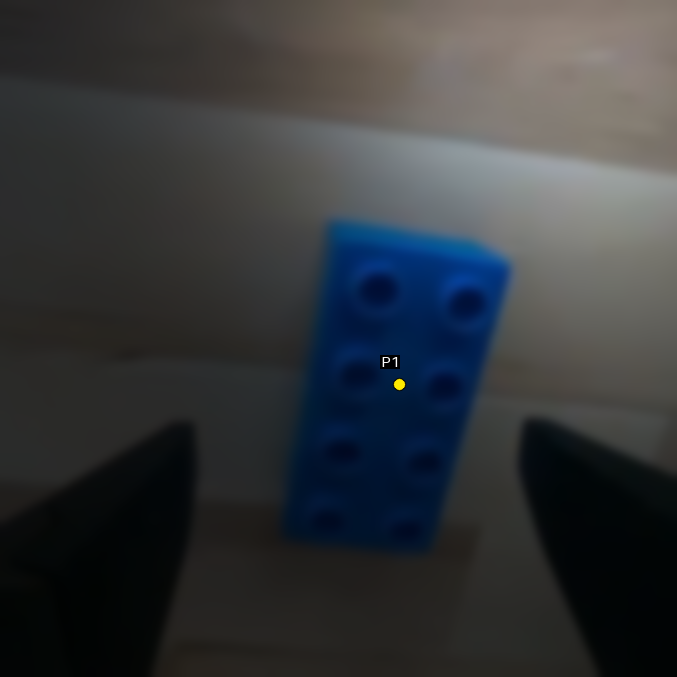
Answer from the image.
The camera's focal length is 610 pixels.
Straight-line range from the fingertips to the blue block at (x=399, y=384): 1 inch.
